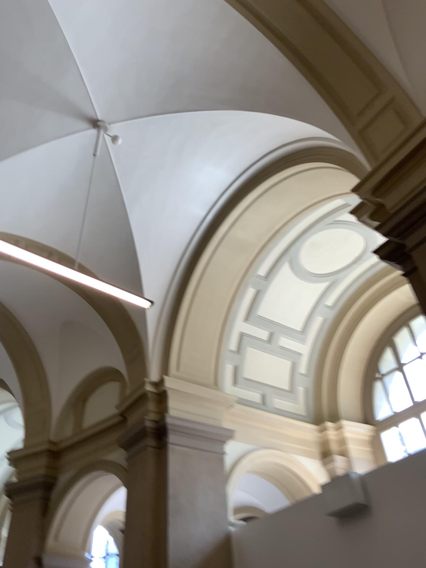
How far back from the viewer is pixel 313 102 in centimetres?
440

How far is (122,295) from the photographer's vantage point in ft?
13.6

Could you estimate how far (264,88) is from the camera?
4.68 metres

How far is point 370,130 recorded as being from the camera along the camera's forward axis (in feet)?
13.0

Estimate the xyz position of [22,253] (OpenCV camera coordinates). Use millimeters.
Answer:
(-1542, -239, 3789)

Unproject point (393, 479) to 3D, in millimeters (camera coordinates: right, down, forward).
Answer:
(1524, 1675, 4012)

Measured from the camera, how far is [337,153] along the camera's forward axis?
4.48m

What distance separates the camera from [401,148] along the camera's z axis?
3547 millimetres

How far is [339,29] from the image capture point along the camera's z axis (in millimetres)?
4086

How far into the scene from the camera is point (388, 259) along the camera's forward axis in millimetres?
3691

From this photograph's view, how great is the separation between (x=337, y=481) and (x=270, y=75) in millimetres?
3936

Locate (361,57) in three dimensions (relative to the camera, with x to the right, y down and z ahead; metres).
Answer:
(1.26, -1.92, 4.02)

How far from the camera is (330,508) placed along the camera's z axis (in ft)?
14.1

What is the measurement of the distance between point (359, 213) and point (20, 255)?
2763 millimetres
